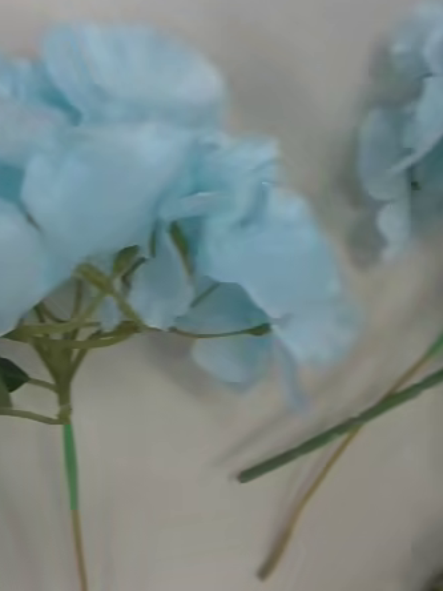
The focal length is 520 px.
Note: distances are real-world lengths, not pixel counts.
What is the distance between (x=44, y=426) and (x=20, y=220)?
0.135 meters

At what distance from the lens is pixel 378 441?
0.891 ft

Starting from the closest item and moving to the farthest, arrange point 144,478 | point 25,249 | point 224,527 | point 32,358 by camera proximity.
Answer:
point 25,249 < point 32,358 < point 144,478 < point 224,527

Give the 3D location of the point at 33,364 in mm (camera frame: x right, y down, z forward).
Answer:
(-75, 28, 206)

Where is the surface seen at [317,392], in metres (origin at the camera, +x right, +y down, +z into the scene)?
(0.046, 0.047, 0.250)

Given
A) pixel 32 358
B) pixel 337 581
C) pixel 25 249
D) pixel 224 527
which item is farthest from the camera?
pixel 337 581

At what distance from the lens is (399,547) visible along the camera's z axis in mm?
304

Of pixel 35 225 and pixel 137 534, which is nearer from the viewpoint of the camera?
pixel 35 225

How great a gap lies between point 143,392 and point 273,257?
12.1 cm

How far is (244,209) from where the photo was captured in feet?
0.401

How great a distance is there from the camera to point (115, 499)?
23.7cm

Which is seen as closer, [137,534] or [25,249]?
[25,249]

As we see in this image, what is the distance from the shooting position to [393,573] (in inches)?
12.24

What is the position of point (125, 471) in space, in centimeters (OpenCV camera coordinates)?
(-4.4, 8.1, 23.4)

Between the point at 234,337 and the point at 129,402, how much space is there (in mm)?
72

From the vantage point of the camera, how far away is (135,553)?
0.819 ft

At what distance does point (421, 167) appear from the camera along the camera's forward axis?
0.216 m

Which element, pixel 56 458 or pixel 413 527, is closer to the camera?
pixel 56 458

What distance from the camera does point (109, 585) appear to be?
0.252 meters

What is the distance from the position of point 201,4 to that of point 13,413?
0.169 metres

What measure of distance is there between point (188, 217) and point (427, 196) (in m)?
0.147

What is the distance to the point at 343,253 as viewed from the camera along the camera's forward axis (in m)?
0.231
